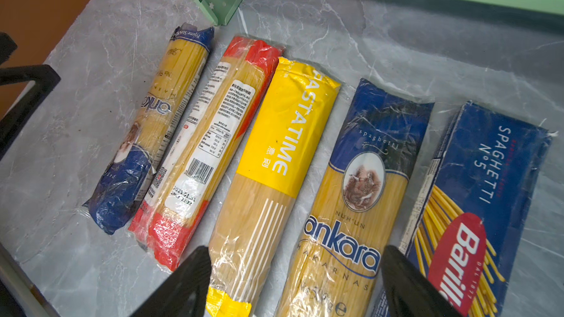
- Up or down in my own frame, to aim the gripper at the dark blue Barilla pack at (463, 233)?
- down
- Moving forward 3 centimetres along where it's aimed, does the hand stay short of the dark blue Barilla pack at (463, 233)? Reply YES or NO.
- YES
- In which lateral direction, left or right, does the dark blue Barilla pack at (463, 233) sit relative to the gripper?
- right
